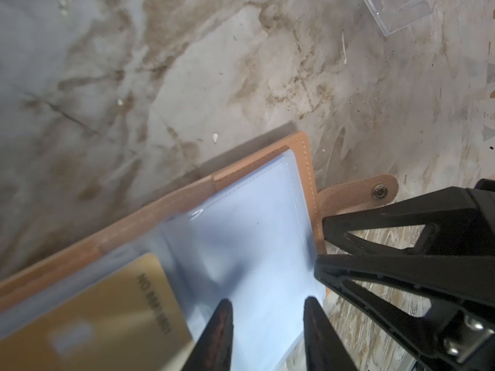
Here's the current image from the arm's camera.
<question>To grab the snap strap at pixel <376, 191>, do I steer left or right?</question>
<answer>right</answer>
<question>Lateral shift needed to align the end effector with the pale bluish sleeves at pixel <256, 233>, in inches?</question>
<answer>left by 0.2 inches</answer>
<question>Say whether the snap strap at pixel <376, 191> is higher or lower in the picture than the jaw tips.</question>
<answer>higher</answer>
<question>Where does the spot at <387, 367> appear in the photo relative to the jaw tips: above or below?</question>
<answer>below</answer>
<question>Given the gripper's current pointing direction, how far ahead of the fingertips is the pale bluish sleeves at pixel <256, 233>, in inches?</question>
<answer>1.0 inches</answer>
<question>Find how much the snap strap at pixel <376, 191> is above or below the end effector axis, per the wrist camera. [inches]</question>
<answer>up by 0.4 inches</answer>
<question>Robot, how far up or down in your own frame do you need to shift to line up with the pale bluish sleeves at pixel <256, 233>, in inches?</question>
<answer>up by 0.6 inches</answer>
